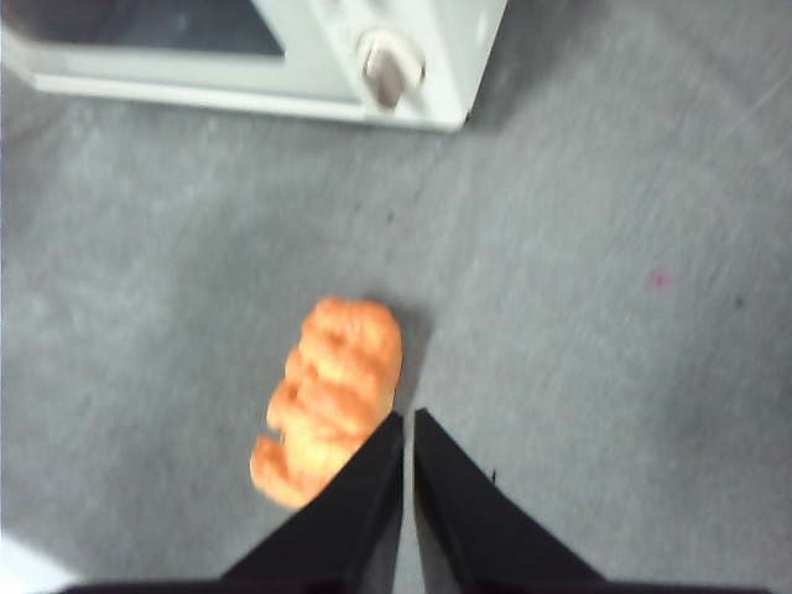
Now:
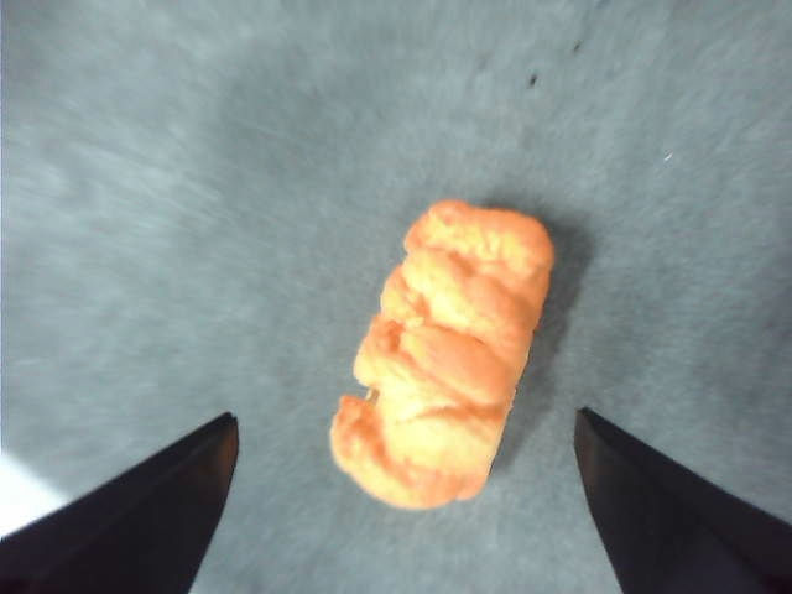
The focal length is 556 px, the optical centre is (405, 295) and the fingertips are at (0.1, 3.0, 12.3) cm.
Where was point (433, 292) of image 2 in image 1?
[318, 359]
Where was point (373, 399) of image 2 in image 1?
[283, 442]
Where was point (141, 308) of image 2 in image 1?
[108, 398]
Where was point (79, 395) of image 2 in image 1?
[59, 470]
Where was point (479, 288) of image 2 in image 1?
[347, 354]
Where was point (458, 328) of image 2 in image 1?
[334, 381]
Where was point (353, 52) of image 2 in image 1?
[269, 204]
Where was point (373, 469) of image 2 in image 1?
[278, 483]
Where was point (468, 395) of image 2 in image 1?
[341, 425]
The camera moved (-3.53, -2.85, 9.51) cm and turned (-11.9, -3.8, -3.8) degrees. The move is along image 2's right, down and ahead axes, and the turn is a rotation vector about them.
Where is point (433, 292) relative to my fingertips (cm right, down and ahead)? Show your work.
In image 1: (318, 359)
Lens distortion: small
Without the rotation = (318, 359) rotated by (11.9, 3.8, 3.8) degrees = (355, 238)
Disparity in x = 355 − 433 = -78 px
Pixels from centre = 355 − 405 = -50 px
Depth = (focal length × move right − pixels from centre × move ahead) ÷ disparity = (556 × (-3.53) − (-50) × 9.51) ÷ (-78) = (-1962.68 − (-475.5)) ÷ (-78) = -1487.18 ÷ (-78) = 19.1 cm
Right of the camera = (x − centre x) × depth ÷ focal length = (433 − 405) × 19.1 ÷ 556 = 1.0 cm
Down from the camera = (y − centre y) × depth ÷ focal length = (292 − 295) × 19.1 ÷ 556 = -0.1 cm
From the fingertips = (right, down, depth) − fingertips = (1.0, -0.1, 19.1) − (0.1, 3.0, 12.3) = (0.9, -3.1, 6.8) cm
Between the fingers? no
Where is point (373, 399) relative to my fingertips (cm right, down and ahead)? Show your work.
In image 1: (283, 442)
Lens distortion: small
Without the rotation = (283, 442) rotated by (11.9, 3.8, 3.8) degrees = (319, 315)
Disparity in y = 315 − 399 = -84 px
Pixels from centre = 315 − 295 = 20 px
Depth = (focal length × move down − pixels from centre × move ahead) ÷ disparity = (556 × (-2.85) − 20 × 9.51) ÷ (-84) = (-1584.6 − 190.2) ÷ (-84) = -1774.8 ÷ (-84) = 21.1 cm
Right of the camera = (x − centre x) × depth ÷ focal length = (373 − 405) × 21.1 ÷ 556 = -1.2 cm
Down from the camera = (y − centre y) × depth ÷ focal length = (399 − 295) × 21.1 ÷ 556 = 3.9 cm
From the fingertips = (right, down, depth) − fingertips = (-1.2, 3.9, 21.1) − (0.1, 3.0, 12.3) = (-1.3, 0.9, 8.8) cm
Between the fingers? no
